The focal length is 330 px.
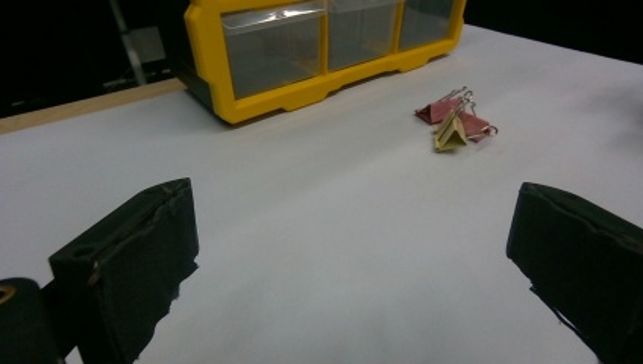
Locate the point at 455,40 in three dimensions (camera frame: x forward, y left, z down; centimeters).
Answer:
(50.0, -20.5, -21.7)

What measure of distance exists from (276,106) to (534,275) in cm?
30.8

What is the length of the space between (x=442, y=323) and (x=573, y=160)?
231mm

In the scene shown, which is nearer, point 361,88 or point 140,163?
point 140,163

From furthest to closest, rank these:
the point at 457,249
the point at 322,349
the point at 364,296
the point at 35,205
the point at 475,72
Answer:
the point at 475,72 > the point at 35,205 > the point at 457,249 > the point at 364,296 > the point at 322,349

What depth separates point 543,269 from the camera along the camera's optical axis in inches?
3.16

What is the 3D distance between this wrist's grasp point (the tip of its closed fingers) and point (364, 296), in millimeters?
107

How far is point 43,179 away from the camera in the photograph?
273 millimetres

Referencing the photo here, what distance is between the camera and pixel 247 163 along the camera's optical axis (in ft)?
0.970

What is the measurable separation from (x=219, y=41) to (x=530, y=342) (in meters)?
0.309

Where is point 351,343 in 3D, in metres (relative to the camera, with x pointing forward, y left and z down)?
(0.178, -0.016, 0.087)

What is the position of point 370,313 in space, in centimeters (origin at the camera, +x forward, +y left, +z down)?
(19.1, -2.9, 7.6)

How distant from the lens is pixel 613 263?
0.065 metres

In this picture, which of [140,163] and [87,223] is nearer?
[87,223]

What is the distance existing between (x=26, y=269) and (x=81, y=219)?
0.044 m

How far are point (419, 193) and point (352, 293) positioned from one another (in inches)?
4.30

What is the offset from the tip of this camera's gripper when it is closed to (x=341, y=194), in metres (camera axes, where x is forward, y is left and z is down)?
(0.153, -0.007, 0.003)

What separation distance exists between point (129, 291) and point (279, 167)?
0.230 m

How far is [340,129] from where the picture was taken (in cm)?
34.2

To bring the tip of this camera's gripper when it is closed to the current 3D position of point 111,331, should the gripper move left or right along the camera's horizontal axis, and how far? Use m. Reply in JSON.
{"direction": "left", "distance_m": 0.048}

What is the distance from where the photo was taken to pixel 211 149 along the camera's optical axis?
1.018 ft

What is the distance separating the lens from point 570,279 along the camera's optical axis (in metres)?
0.073

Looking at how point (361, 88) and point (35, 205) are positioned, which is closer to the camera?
point (35, 205)

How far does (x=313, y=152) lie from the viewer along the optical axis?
31.0cm

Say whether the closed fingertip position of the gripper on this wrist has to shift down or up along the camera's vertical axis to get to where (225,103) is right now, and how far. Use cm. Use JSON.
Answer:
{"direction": "up", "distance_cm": 8.3}

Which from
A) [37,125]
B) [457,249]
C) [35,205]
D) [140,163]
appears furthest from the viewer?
[37,125]

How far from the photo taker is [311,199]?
0.262m
